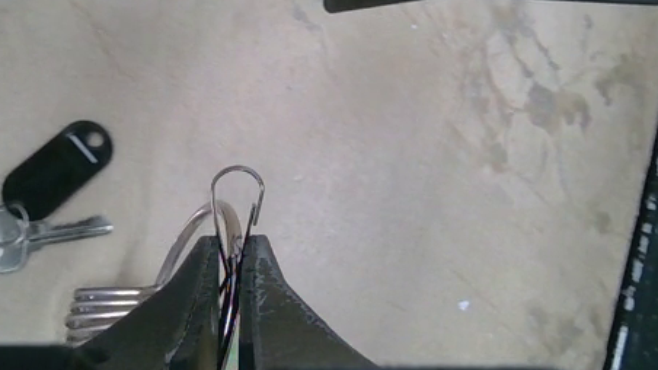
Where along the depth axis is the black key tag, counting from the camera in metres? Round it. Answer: 0.22
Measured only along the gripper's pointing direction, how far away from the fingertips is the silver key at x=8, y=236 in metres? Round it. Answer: 0.04
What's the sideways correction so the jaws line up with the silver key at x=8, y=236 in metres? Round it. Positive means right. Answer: -0.09
